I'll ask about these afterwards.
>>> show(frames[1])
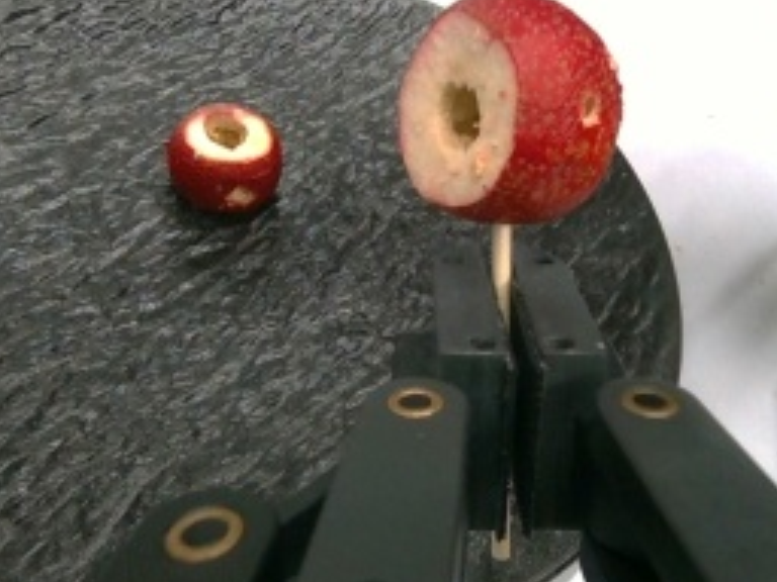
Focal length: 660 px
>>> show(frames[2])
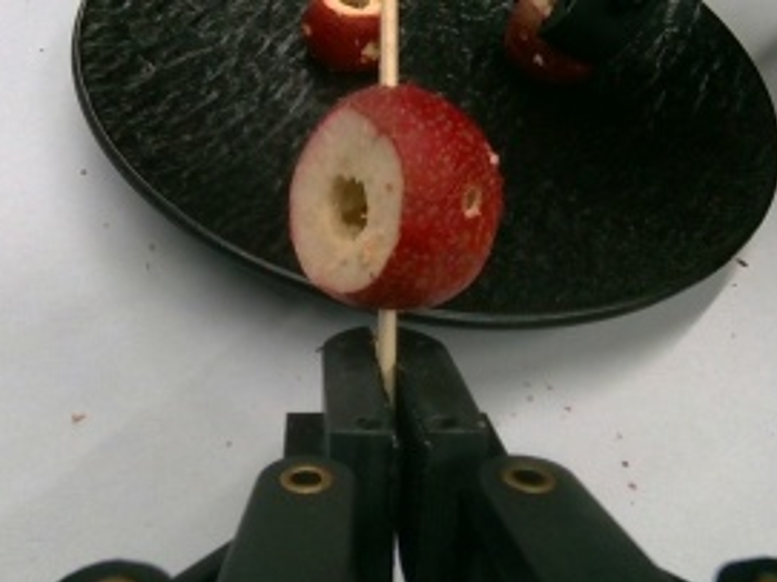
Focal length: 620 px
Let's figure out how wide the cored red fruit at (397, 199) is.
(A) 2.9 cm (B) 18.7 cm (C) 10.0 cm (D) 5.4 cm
A

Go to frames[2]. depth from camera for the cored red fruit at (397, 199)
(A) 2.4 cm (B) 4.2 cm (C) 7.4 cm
C

